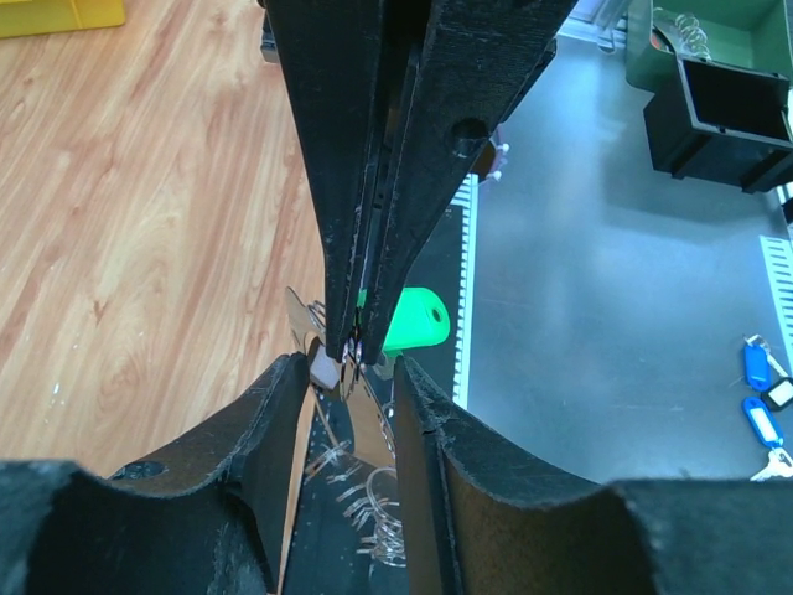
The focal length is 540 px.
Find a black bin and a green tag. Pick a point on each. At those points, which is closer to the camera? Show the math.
Black bin: at (716, 112), depth ≈ 65.7 cm
Green tag: at (418, 329), depth ≈ 18.7 cm
Depths: 18.7 < 65.7
Answer: green tag
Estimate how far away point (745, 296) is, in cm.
57.1
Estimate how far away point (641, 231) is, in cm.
59.1
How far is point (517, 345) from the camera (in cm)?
50.8
